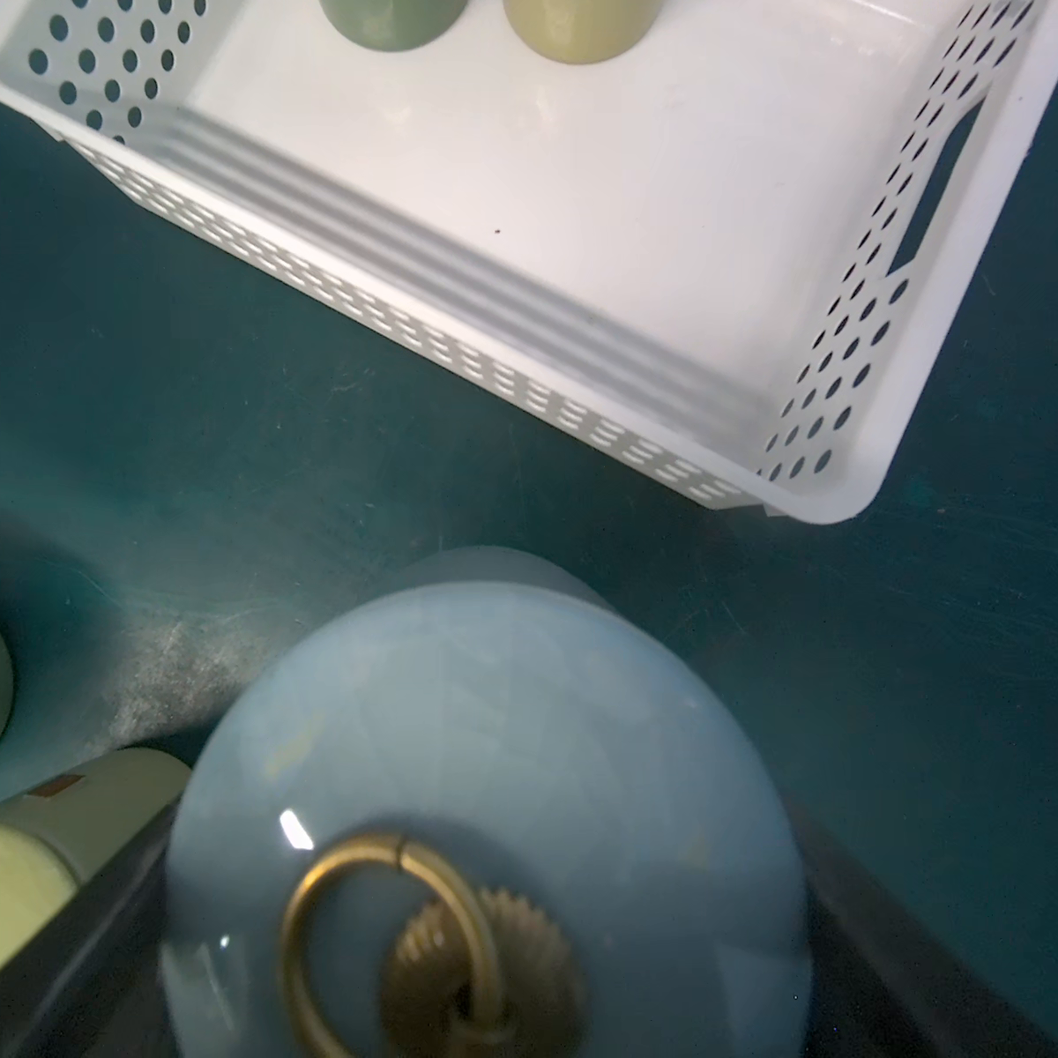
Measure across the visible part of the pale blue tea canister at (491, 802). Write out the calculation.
Physical size ≈ 7.6 cm
Edges: (182, 802), (780, 802)
Apparent size = 780 − 182 = 598 px
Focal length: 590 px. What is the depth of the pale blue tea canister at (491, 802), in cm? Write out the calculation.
Depth = focal length × physical size / apparent size = 590 × 7.6 / 598 = 7.5 cm
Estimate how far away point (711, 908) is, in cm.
6.8
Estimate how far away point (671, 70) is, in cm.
28.2
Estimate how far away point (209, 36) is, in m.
0.29
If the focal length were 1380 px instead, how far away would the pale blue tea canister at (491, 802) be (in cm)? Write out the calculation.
Depth = focal length × physical size / apparent size = 1380 × 7.6 / 598 = 17.5 cm
